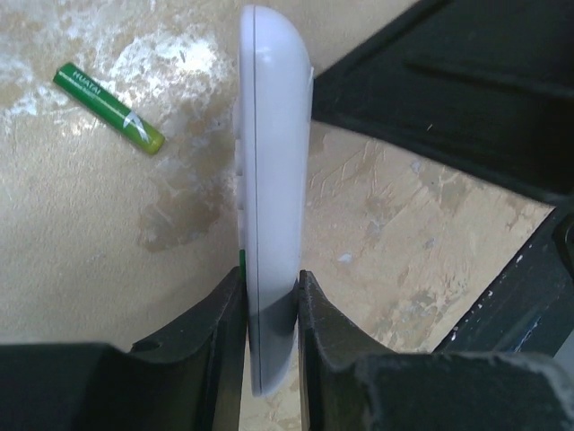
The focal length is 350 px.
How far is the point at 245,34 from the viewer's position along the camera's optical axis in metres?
0.079

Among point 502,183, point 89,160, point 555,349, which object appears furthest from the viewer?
point 555,349

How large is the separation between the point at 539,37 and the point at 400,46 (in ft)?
0.105

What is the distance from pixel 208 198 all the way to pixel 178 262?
0.032 meters

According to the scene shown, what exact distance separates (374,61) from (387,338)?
181 mm

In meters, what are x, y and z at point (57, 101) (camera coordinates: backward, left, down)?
(-0.133, 0.091, -0.045)

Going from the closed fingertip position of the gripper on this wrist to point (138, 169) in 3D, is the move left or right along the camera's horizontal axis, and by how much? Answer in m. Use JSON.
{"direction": "left", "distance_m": 0.058}

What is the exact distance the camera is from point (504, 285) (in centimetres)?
27.6

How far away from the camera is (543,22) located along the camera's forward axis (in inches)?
3.13

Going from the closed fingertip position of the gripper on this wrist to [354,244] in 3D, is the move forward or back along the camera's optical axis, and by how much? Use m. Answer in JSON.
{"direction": "forward", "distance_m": 0.058}

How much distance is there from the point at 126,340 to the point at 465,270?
0.226 metres

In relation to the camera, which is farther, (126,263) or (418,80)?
(126,263)

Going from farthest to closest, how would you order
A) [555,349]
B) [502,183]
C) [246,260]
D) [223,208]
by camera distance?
1. [555,349]
2. [223,208]
3. [246,260]
4. [502,183]

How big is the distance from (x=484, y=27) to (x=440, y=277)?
19.2cm

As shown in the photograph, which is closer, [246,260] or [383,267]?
[246,260]

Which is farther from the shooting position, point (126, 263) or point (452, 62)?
point (126, 263)

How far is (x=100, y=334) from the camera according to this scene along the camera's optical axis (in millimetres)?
149

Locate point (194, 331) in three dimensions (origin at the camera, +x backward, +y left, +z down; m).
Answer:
(-0.083, 0.023, 0.027)

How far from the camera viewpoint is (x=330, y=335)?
0.081 meters

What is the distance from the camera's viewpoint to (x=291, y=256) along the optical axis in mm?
110

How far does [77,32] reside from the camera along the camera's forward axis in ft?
0.439

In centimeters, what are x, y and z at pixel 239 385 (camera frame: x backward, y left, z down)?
(-11.2, 1.7, 5.4)

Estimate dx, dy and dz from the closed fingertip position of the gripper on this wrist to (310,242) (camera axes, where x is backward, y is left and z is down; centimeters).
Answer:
(-4.4, -1.8, -1.1)

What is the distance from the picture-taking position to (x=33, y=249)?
0.443 feet

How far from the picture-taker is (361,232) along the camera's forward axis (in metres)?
0.208

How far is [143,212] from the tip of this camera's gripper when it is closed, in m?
0.063

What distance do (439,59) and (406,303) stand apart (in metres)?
0.176
